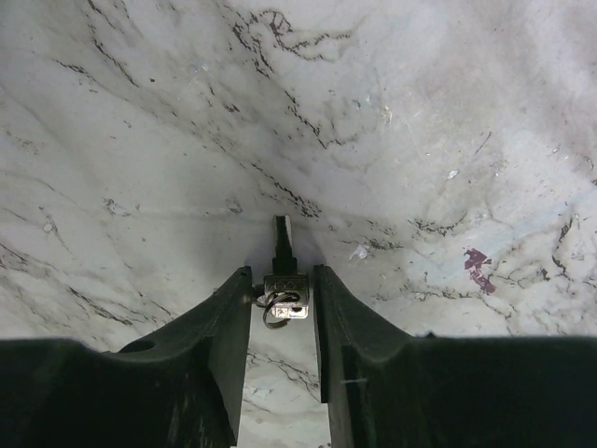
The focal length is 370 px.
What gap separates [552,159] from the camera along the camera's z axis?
12.7cm

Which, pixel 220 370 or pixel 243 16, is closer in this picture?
pixel 220 370

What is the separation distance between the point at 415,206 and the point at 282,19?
78 mm

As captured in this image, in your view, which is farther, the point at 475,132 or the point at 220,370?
the point at 475,132

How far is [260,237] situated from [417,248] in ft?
0.204

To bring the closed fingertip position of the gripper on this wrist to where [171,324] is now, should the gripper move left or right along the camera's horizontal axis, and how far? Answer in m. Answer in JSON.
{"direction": "left", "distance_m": 0.026}

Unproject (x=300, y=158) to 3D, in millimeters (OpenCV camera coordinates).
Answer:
(0, -24, 128)

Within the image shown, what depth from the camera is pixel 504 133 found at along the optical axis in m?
0.123

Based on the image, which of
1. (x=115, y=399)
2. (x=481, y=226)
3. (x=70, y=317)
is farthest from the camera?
(x=70, y=317)

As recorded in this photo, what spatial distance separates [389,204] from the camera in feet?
0.447

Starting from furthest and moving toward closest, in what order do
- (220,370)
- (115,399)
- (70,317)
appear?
1. (70,317)
2. (220,370)
3. (115,399)

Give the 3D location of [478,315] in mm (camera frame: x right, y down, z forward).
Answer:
(78, 39, 160)

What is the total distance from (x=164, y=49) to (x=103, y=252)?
8.4 centimetres

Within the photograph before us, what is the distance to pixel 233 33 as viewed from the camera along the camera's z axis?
0.361 feet

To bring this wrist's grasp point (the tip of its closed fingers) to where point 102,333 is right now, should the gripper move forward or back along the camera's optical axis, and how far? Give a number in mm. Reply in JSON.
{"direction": "forward", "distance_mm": 20}

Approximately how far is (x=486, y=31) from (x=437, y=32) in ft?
0.049

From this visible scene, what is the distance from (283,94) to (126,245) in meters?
0.086

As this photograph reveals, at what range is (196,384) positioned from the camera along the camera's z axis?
0.061m

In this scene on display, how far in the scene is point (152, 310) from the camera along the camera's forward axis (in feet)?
0.531

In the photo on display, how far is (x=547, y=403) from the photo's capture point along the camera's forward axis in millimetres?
31

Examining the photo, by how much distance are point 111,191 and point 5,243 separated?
55 millimetres

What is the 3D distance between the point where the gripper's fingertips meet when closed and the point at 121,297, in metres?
0.074

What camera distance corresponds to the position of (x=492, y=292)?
0.154 meters

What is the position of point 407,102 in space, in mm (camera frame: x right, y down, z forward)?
(34, -41, 119)

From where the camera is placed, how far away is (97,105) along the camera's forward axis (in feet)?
0.396

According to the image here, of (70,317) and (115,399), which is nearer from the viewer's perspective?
(115,399)

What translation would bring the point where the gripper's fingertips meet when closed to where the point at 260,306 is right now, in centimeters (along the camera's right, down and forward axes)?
(-1.2, 1.5, 0.8)
